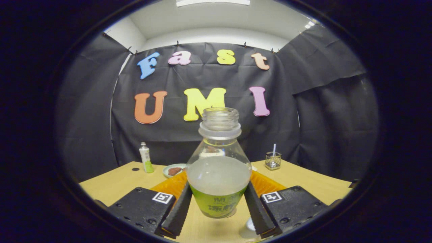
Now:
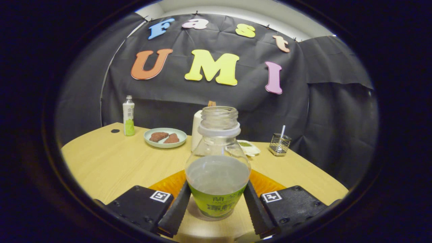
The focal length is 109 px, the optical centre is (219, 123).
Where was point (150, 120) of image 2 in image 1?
[163, 159]
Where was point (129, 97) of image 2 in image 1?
[143, 143]
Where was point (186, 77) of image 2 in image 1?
[185, 118]
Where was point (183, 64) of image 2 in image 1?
[180, 106]
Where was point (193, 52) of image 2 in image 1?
[185, 92]
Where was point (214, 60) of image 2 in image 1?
[205, 97]
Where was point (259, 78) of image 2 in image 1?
[246, 106]
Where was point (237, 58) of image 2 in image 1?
[224, 90]
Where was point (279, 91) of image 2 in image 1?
[267, 113]
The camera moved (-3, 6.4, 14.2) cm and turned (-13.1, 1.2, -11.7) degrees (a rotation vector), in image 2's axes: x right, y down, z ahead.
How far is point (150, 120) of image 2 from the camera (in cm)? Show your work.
Same point in image 1: (163, 159)
Lens distortion: too large to triangulate
Depth by eye ~ 61.8 cm
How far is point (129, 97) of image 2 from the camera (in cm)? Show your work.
Same point in image 1: (143, 143)
Lens distortion: too large to triangulate
Depth by eye ~ 38.5 cm
